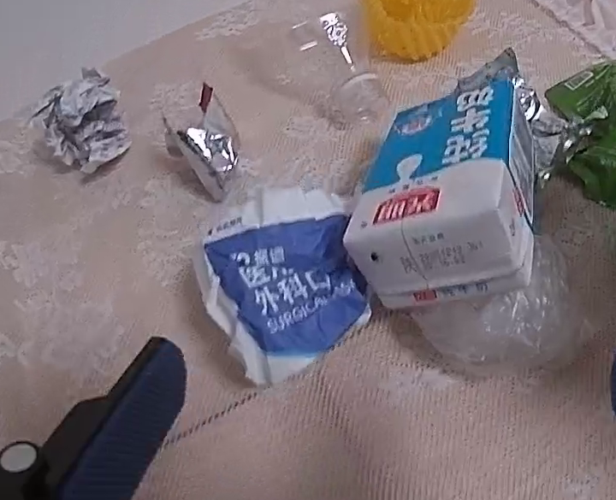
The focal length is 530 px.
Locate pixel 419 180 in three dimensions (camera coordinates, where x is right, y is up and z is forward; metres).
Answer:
(0.043, 0.027, 0.199)

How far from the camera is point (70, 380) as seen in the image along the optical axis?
24.4 cm

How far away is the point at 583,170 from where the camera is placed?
25.6 centimetres

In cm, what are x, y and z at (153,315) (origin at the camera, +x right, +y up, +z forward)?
(-7.9, -3.4, 25.8)

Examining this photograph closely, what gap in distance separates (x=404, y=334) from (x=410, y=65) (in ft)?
0.634

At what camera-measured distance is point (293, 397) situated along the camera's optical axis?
0.226 m

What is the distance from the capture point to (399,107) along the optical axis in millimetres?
315

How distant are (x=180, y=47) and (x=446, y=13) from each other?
0.201 m

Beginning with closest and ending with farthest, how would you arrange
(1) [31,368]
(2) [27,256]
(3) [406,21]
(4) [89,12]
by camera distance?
(1) [31,368], (2) [27,256], (3) [406,21], (4) [89,12]

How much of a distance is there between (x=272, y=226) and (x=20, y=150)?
245 mm

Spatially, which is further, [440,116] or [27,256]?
[27,256]

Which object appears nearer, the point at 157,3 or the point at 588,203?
the point at 588,203

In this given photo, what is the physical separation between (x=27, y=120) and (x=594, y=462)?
0.420 m

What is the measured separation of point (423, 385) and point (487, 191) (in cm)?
9.2

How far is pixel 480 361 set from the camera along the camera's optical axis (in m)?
0.219

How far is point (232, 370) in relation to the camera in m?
0.238

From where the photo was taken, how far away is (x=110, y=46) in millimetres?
375

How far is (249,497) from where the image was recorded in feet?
0.669

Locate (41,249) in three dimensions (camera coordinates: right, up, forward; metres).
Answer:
(-0.162, -0.002, 0.290)

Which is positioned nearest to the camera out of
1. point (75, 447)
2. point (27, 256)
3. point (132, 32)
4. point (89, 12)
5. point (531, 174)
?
point (75, 447)

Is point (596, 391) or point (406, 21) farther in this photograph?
point (406, 21)

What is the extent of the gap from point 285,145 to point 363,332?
0.127 metres

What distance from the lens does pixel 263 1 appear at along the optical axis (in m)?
0.401
